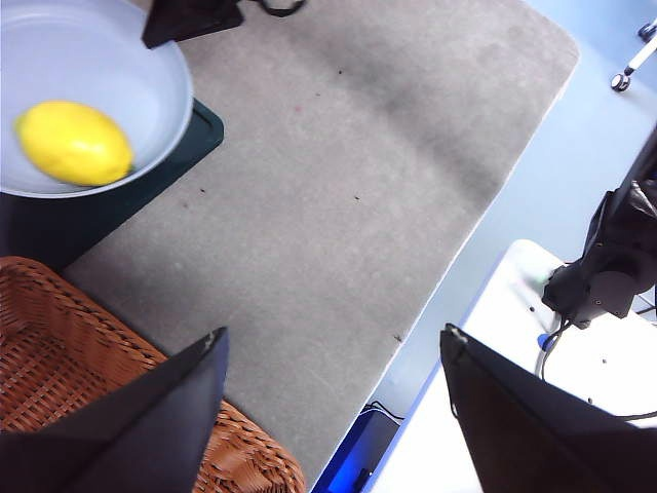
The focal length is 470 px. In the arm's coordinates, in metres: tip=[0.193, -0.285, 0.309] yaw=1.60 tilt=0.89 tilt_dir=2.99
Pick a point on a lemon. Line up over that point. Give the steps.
Lemon: pixel (75, 142)
Where the gripper would land: (265, 443)
Gap right in the image ~ -0.165 m
Gap up in the image ~ 0.206 m
Image right, in the arm's axes = (cos(yaw), sin(yaw)) = (cos(1.60), sin(1.60)) = (-0.029, 1.000)
Image up, in the arm's axes = (-sin(yaw), cos(yaw)) = (-1.000, -0.029)
Move = gap right * image right + gap up * image up = -0.165 * (-0.029, 1.000) + 0.206 * (-1.000, -0.029) = (-0.201, -0.171) m
Goal = tip + move = (0.193, -0.285) + (-0.201, -0.171) = (-0.008, -0.456) m
Distance to move = sqrt((-0.201)**2 + (-0.171)**2) = 0.264 m
Lined up before the move (within 0.02 m)? 0.264 >= 0.02, so no
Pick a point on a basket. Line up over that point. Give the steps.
Basket: pixel (72, 359)
Where the gripper would land: (265, 443)
Gap right in the image ~ -0.156 m
Gap up in the image ~ 0.065 m
Image right, in the arm's axes = (cos(yaw), sin(yaw)) = (cos(1.60), sin(1.60)) = (-0.029, 1.000)
Image up, in the arm's axes = (-sin(yaw), cos(yaw)) = (-1.000, -0.029)
Move = gap right * image right + gap up * image up = -0.156 * (-0.029, 1.000) + 0.065 * (-1.000, -0.029) = (-0.060, -0.158) m
Goal = tip + move = (0.193, -0.285) + (-0.060, -0.158) = (0.133, -0.443) m
Distance to move = sqrt((-0.060)**2 + (-0.158)**2) = 0.169 m
Lined up before the move (within 0.02 m)? 0.169 >= 0.02, so no
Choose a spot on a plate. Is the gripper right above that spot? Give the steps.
Plate: pixel (93, 62)
Where the gripper would land: (265, 443)
Gap right in the image ~ -0.176 m
Gap up in the image ~ 0.302 m
Image right, in the arm's axes = (cos(yaw), sin(yaw)) = (cos(1.60), sin(1.60)) = (-0.029, 1.000)
Image up, in the arm's axes = (-sin(yaw), cos(yaw)) = (-1.000, -0.029)
Move = gap right * image right + gap up * image up = -0.176 * (-0.029, 1.000) + 0.302 * (-1.000, -0.029) = (-0.297, -0.185) m
Goal = tip + move = (0.193, -0.285) + (-0.297, -0.185) = (-0.104, -0.470) m
Distance to move = sqrt((-0.297)**2 + (-0.185)**2) = 0.350 m
Lined up (within 0.02 m)? 0.350 >= 0.02, so no
